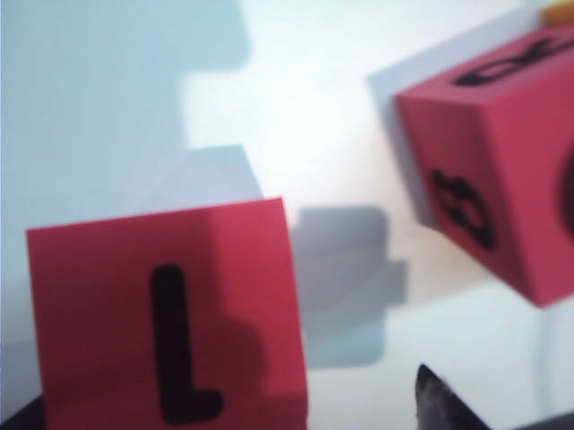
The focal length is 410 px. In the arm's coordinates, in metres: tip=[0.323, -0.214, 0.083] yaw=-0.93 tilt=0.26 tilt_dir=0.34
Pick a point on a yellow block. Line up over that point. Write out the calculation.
Yellow block: at (559, 13)
Going straight down, the gripper lands at: (254, 378)
Error right in the image ~ 0.087 m
Error up in the image ~ 0.090 m
Image right, in the arm's axes = (cos(yaw), sin(yaw)) = (cos(-0.93), sin(-0.93)) = (0.598, -0.802)
Image up, in the arm's axes = (-sin(yaw), cos(yaw)) = (0.802, 0.598)
Move = error right * image right + error up * image up = 0.087 * (0.598, -0.802) + 0.090 * (0.802, 0.598) = (0.124, -0.016) m
New position = tip + move = (0.323, -0.214) + (0.124, -0.016) = (0.447, -0.230) m
Length of the move = sqrt(0.124**2 + (-0.016)**2) = 0.125 m
Lined up before moving (within 0.02 m)? 0.125 >= 0.02, so no
